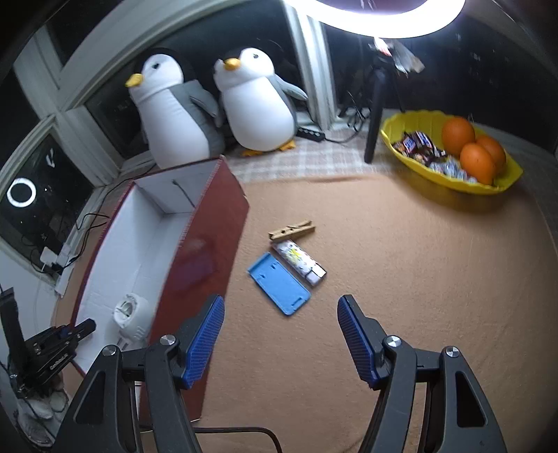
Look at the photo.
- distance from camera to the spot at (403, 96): 329 mm
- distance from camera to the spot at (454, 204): 245 mm
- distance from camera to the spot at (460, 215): 234 mm
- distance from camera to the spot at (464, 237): 217 mm
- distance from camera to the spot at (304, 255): 255 mm
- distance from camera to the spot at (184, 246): 188 mm
